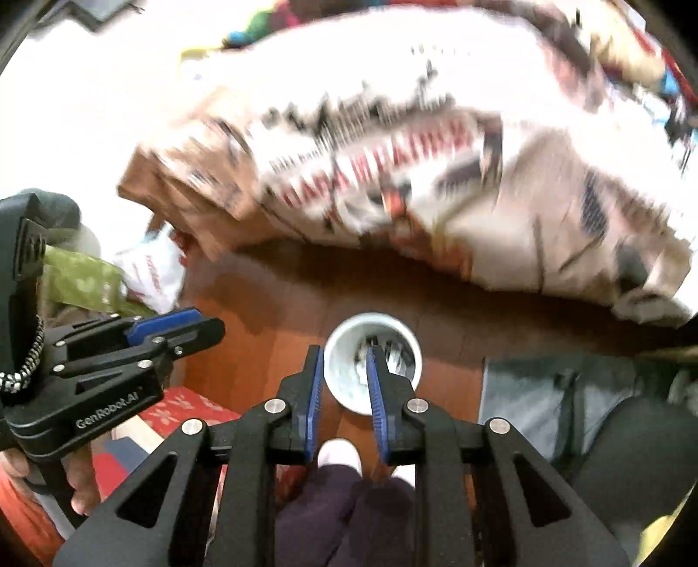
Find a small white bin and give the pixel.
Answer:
(372,315)

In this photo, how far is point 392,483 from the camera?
0.492m

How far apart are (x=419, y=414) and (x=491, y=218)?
10.84 inches

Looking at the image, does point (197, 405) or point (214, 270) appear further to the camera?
point (214, 270)

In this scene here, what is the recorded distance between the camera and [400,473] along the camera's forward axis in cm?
52.1

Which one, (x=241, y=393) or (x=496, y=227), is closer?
(x=496, y=227)

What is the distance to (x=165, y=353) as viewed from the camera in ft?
0.377

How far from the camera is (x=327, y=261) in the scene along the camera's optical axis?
2.480 ft

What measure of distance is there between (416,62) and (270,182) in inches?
10.34

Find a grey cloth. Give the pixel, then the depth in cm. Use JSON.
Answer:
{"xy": [524, 384], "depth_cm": 51.1}

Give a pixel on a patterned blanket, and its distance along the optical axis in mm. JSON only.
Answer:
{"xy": [393, 165], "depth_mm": 290}

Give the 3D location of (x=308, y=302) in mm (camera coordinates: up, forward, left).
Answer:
(-39, 747, 88)

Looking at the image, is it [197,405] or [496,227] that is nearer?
[496,227]

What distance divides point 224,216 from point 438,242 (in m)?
0.343

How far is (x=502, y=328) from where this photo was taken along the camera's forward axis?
0.567 m

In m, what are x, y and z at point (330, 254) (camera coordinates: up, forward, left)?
(0.097, 0.759, 0.028)

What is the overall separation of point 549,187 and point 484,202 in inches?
3.34

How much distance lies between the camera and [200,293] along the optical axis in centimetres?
89.7

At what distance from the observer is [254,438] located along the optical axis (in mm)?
62

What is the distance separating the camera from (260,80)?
1.141ft
